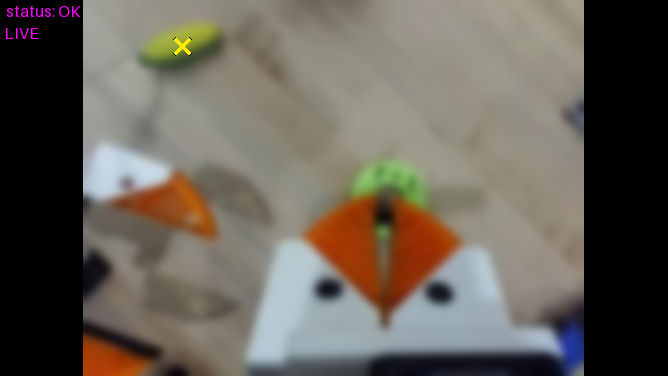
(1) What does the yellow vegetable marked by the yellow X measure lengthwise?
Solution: 9.9 cm
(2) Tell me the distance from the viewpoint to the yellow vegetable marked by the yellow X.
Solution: 42.0 cm
